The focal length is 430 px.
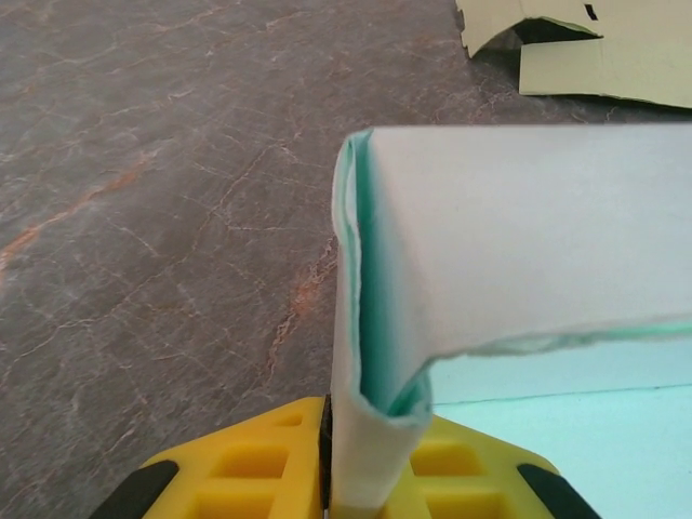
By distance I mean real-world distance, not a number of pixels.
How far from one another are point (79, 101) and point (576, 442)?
0.262 m

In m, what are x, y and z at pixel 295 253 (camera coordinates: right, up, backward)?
(-0.018, 0.003, -0.171)

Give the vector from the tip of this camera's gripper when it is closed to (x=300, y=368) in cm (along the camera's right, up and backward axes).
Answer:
(-1.5, -0.1, -4.9)

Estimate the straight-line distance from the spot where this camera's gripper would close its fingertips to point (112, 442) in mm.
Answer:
77

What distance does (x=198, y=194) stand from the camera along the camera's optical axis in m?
0.185

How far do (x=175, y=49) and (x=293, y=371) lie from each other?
21.4 centimetres

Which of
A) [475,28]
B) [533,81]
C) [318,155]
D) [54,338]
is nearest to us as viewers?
[54,338]

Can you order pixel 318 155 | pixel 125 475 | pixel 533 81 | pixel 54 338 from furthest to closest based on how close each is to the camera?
pixel 533 81, pixel 318 155, pixel 54 338, pixel 125 475

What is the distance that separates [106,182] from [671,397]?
0.228m

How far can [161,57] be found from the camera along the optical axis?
0.245 metres

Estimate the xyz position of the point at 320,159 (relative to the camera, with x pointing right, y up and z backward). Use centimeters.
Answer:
(-1.0, 4.9, -20.5)

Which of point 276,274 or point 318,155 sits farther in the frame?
point 318,155

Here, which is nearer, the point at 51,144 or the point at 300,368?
the point at 300,368

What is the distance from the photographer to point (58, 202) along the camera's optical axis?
6.92 inches

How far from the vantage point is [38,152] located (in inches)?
7.53

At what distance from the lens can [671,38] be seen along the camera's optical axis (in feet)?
0.842

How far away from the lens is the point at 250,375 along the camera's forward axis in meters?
0.140

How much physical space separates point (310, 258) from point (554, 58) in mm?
206

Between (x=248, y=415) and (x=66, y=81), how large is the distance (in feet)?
0.679

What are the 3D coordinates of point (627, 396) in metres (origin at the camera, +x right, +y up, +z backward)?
(0.092, -0.043, -0.135)

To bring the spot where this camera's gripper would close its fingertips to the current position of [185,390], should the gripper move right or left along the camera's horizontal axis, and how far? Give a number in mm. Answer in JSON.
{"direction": "left", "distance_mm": 51}

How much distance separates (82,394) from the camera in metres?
0.132

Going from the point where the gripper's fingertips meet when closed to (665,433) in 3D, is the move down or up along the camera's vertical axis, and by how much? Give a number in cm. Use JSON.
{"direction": "down", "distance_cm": 1.8}

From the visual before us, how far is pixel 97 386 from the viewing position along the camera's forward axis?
0.438 ft

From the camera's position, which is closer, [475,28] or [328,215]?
[328,215]

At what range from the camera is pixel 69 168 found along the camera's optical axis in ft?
0.615

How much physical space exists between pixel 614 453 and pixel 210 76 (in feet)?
0.823
